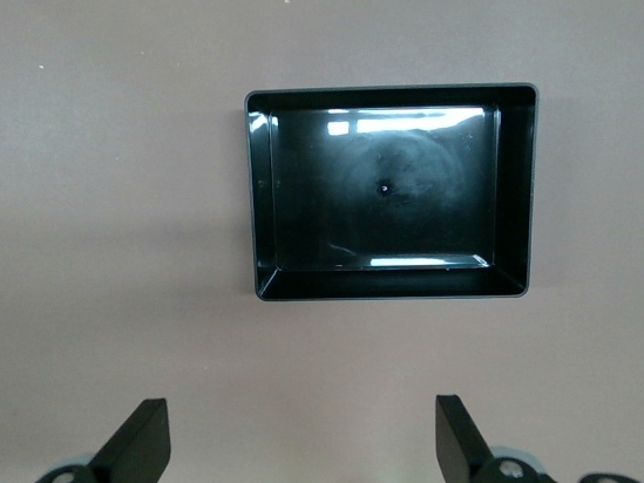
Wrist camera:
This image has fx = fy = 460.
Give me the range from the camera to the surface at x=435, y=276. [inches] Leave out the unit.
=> 23.6
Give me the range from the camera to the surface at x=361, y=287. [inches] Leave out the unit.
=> 22.4
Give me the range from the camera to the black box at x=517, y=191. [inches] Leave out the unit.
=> 21.5
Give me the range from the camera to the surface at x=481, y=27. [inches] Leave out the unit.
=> 22.2
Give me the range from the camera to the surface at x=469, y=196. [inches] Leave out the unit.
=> 23.9
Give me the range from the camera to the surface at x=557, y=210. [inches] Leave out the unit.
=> 23.6
